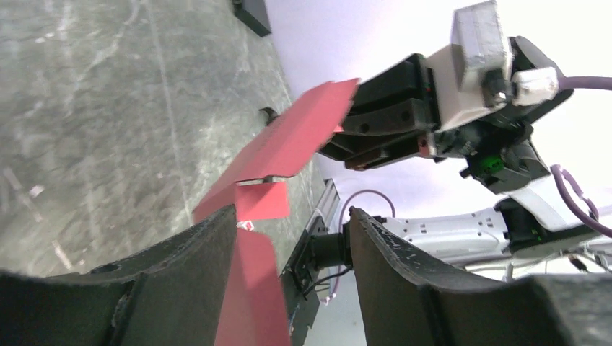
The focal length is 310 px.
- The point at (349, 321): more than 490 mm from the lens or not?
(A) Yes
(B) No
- A
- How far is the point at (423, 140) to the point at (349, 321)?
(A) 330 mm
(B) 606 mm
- B
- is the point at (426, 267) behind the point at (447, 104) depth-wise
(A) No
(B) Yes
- A
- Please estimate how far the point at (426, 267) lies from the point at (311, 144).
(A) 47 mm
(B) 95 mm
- B
